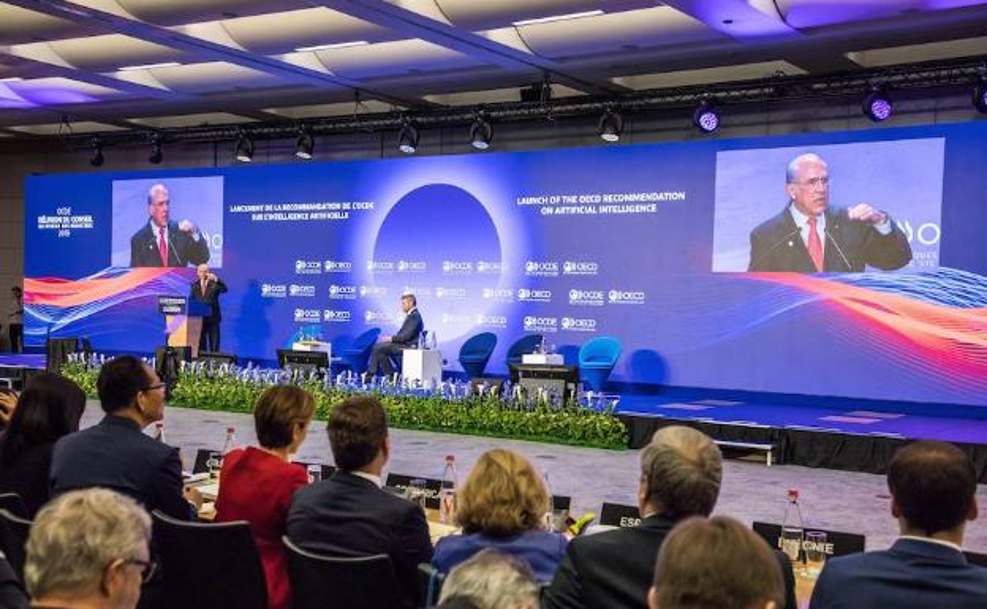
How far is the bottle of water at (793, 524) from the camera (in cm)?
306.1
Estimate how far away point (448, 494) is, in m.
3.555
